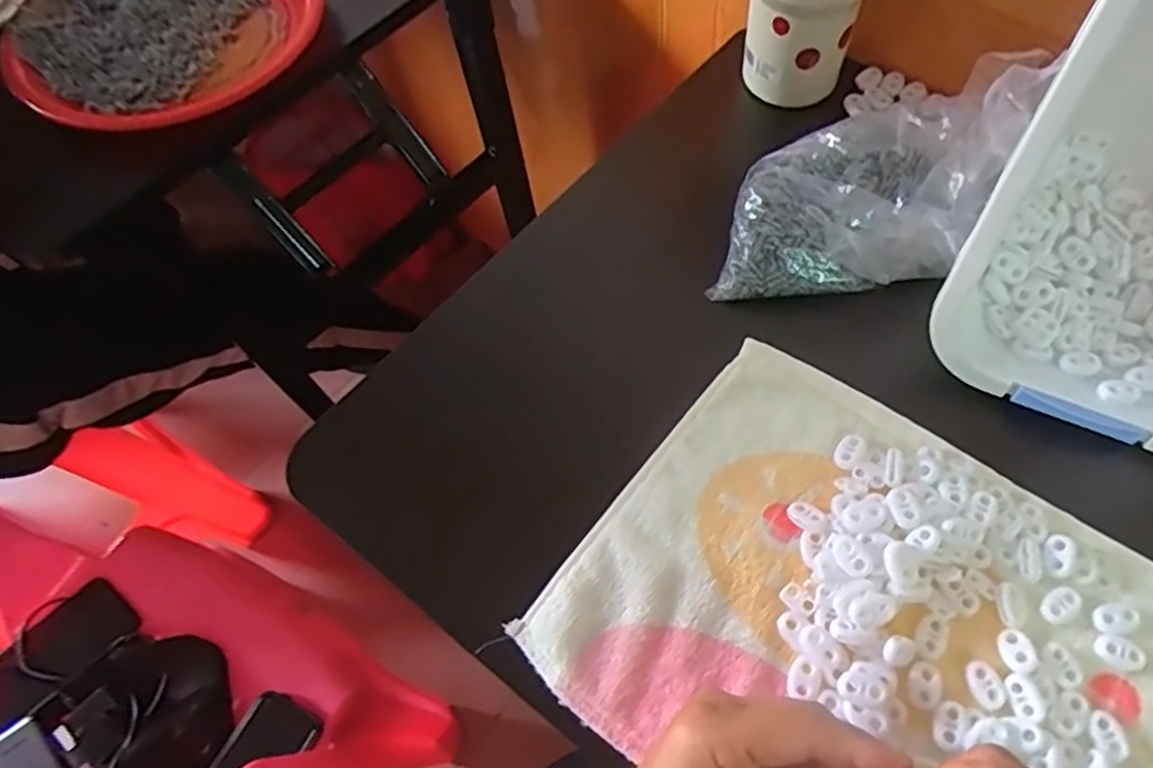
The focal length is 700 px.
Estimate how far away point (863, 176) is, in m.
0.350
